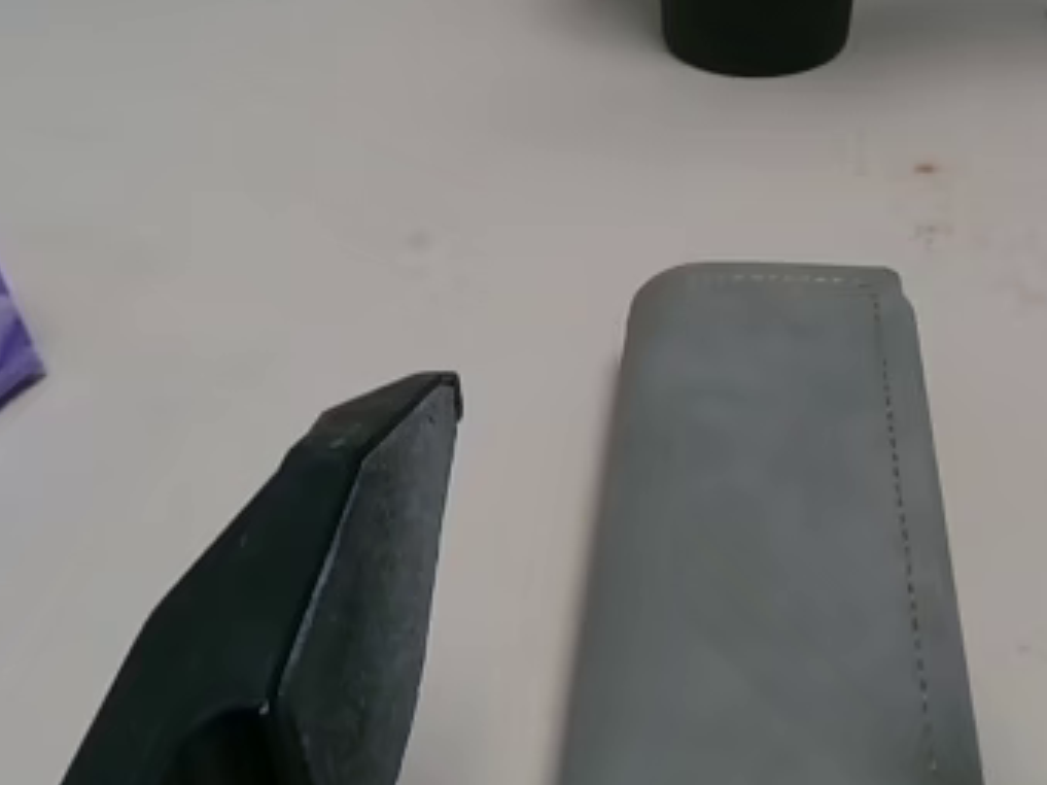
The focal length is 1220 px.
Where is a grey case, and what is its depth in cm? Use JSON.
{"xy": [770, 715], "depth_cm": 16.3}
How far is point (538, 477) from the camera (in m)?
0.234
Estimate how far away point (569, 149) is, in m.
0.337
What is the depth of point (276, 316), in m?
0.278
